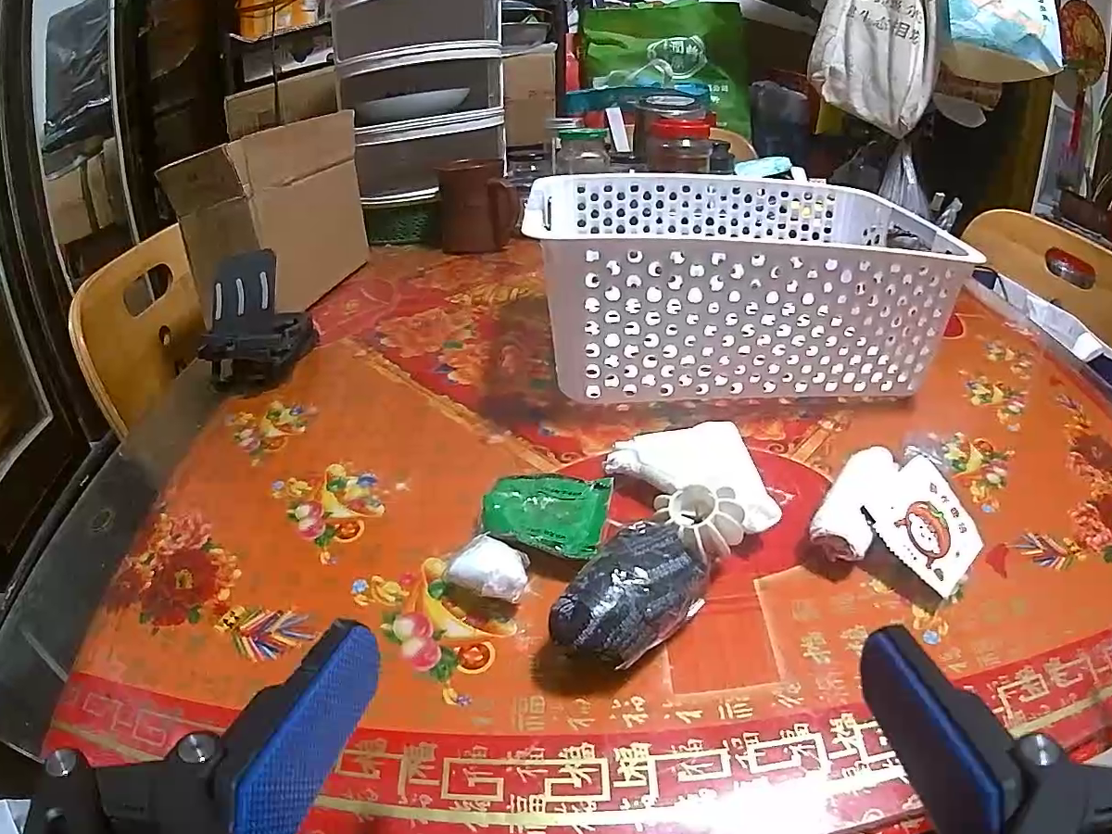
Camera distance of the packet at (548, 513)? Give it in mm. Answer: I'd estimate 280 millimeters.
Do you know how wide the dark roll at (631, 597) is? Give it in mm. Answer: Around 42 millimeters, I'd say.
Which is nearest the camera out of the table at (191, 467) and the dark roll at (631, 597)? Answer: The dark roll sits closer.
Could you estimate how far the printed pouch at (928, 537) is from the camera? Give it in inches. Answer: 10.2 inches from the camera.
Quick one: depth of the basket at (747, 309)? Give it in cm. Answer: The depth is 32.1 centimeters.
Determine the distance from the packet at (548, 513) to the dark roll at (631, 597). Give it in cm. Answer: It's about 8.5 centimeters.
